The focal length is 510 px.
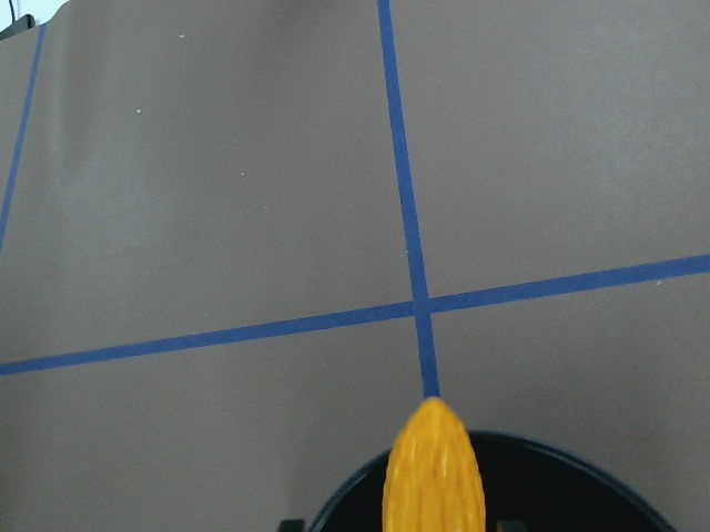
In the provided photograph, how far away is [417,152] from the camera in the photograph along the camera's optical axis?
366mm

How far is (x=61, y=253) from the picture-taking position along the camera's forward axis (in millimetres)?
452

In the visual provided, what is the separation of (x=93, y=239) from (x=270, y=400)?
0.226 metres

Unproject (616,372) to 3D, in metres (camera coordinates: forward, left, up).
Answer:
(0.285, -0.146, -0.061)

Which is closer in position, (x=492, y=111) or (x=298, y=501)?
(x=298, y=501)

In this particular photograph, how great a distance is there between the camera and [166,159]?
1.459 ft

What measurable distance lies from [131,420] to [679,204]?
0.393 m

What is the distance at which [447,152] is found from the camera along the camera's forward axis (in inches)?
14.10

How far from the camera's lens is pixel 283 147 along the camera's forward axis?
40.6cm

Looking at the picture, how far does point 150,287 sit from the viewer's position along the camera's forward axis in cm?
40.8

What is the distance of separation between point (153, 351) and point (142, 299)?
0.150 ft

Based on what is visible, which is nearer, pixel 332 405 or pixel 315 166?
pixel 332 405

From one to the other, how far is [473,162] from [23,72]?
50.7 centimetres

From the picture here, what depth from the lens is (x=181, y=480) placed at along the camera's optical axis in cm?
34.9

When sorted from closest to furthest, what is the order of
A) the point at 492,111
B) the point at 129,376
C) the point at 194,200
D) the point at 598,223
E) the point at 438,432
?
the point at 438,432 → the point at 598,223 → the point at 492,111 → the point at 129,376 → the point at 194,200

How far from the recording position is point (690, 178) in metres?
0.301

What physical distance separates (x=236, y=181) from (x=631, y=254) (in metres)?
0.287

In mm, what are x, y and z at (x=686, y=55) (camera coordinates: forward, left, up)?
(324, -210, 133)

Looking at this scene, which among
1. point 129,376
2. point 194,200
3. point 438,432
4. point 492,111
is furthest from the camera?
point 194,200

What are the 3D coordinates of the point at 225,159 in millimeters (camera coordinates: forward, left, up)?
(422, 107, 87)

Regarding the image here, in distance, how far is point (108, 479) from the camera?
36.7 centimetres

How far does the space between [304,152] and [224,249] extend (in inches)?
3.85

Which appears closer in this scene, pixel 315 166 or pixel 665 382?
pixel 665 382
